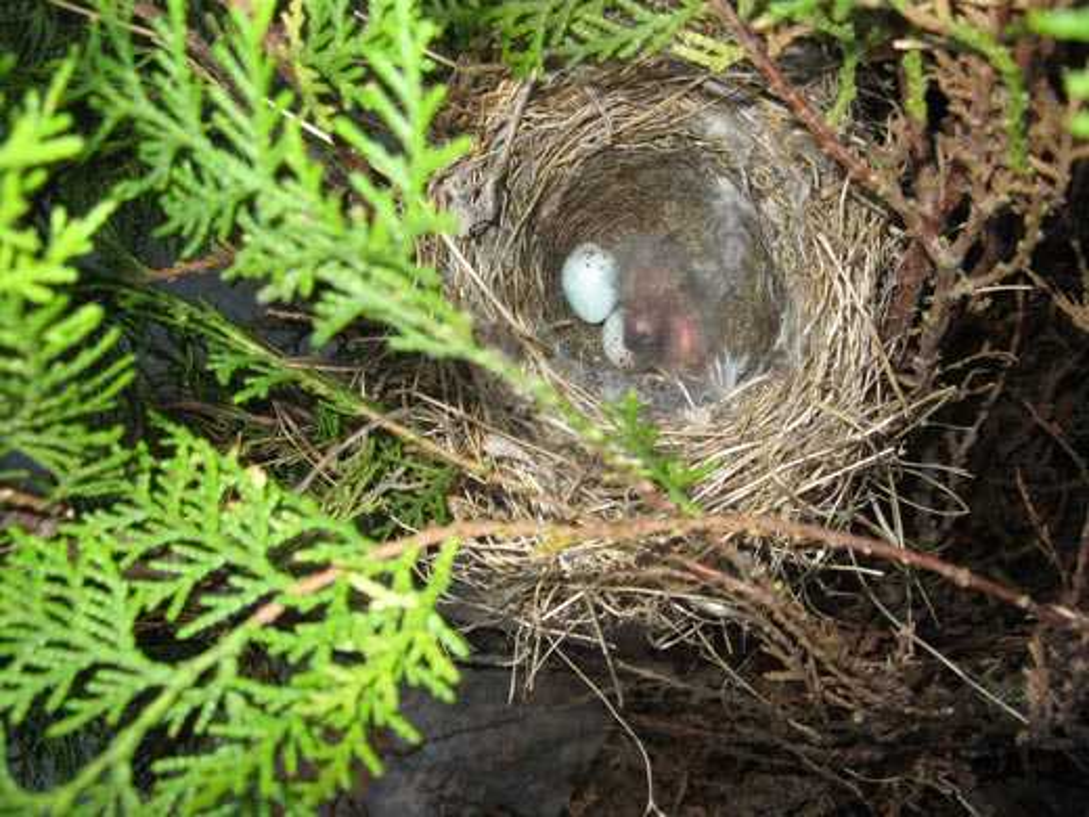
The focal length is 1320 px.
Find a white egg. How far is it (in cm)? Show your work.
Pixel: (591, 281)
Endpoints: (585, 244), (595, 321)
Span in pixels = sqrt((595 - 585)^2 + (321 - 244)^2) = 78 px
Actual span: about 1.7 cm
Distance = focal length * actual span / span in pixels = 1320 * 1.7 / 78 = 28.8 cm
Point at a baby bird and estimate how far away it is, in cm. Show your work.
Pixel: (664, 306)
Endpoints: (637, 237), (687, 371)
Span in pixels = sqrt((687 - 637)^2 + (371 - 237)^2) = 143 px
Actual span: about 3.3 cm
Distance = focal length * actual span / span in pixels = 1320 * 3.3 / 143 = 30.5 cm
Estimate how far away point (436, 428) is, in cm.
23.3
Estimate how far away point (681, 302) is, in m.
0.304
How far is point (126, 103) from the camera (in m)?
0.188
